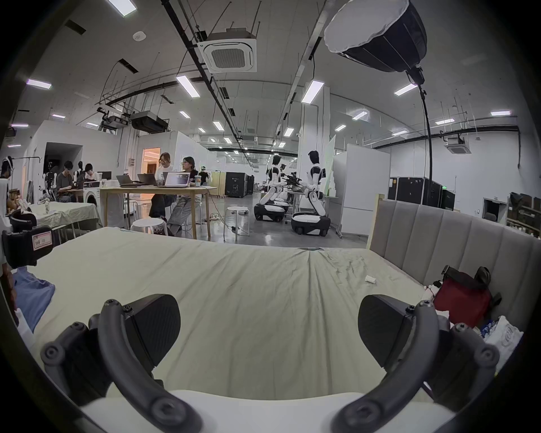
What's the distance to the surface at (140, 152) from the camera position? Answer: 535.0cm from the camera.
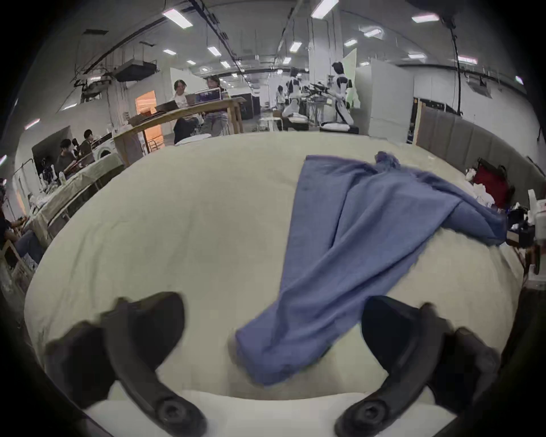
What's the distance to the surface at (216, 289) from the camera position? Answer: 14.7cm from the camera.
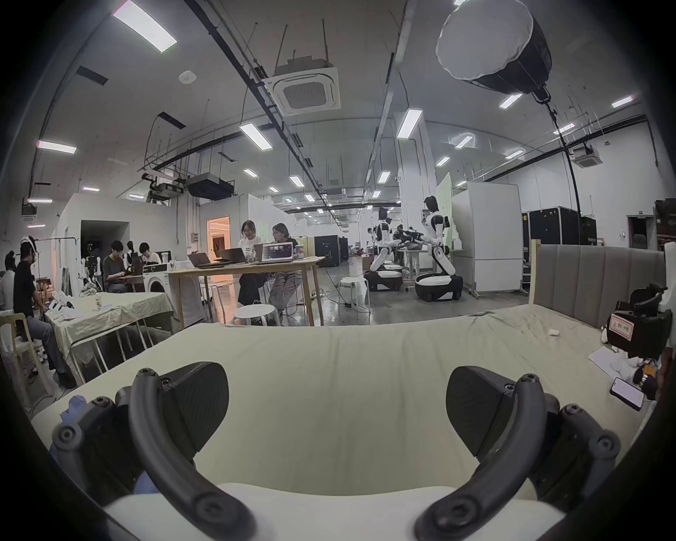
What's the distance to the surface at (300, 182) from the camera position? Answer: 690.3cm from the camera.
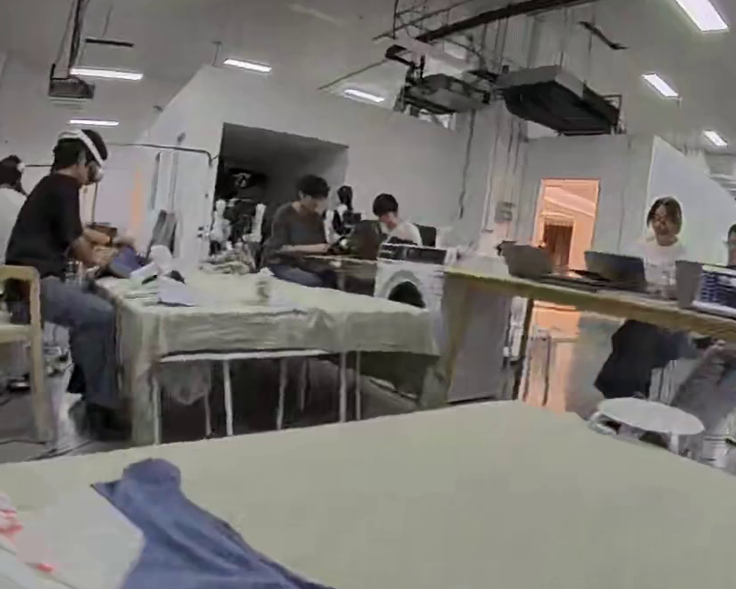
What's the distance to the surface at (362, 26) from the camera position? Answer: 726.3cm from the camera.
